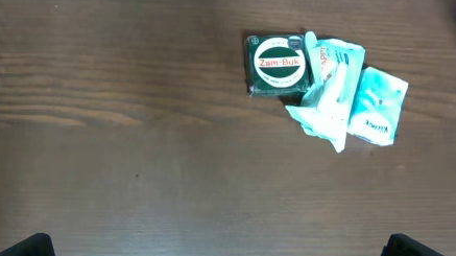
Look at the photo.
The dark green Zam-Buk tin width, in centimetres? Return JSON.

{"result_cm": 6.5}

How wide does the packet located at (383,88) measure, in centimetres? Return JSON.

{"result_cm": 5.2}

Next: overall length of the packet located at (383,88). Use centimetres. Return JSON.

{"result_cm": 7.8}

Judging from the image, how far is the dark green Zam-Buk tin located at (279,74) from the packet located at (383,88), in centimetres? Return JSON.

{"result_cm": 11.5}

